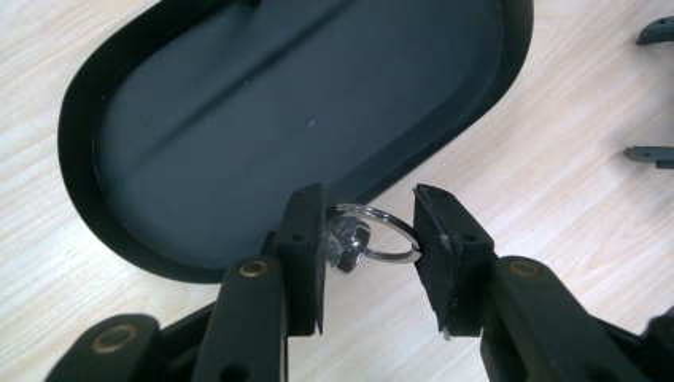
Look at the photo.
measured depth of the surface at column 536, row 164 (mm)	253
depth at the surface at column 61, row 56 (mm)	201
the surface at column 73, row 48 depth estimate (mm)	202
more distant of the surface at column 156, row 306 / the surface at column 641, row 284	surface at column 641, row 284
closer: the surface at column 158, row 199 or the surface at column 477, row 193	surface at column 158, row 199
